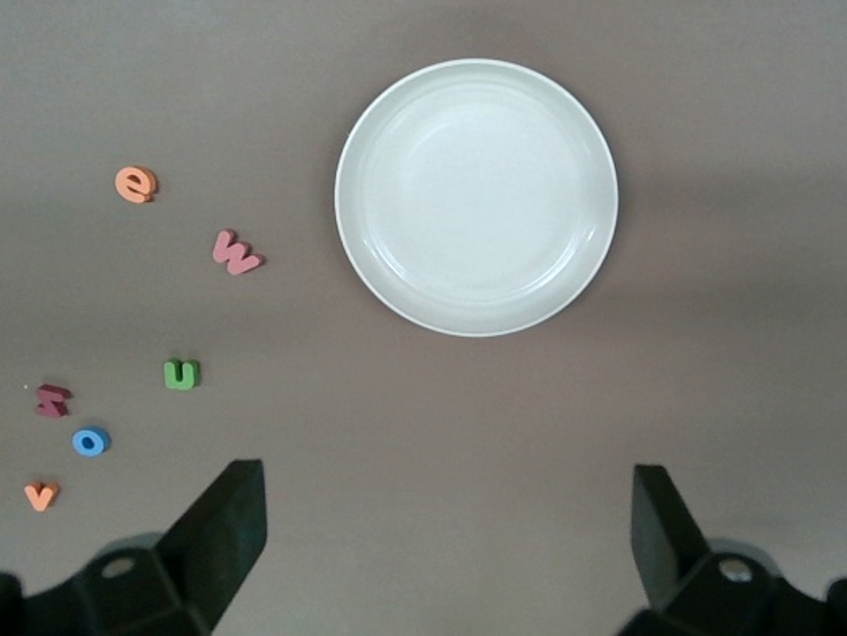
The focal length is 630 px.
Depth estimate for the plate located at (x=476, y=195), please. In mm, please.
457

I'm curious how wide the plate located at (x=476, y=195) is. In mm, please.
198

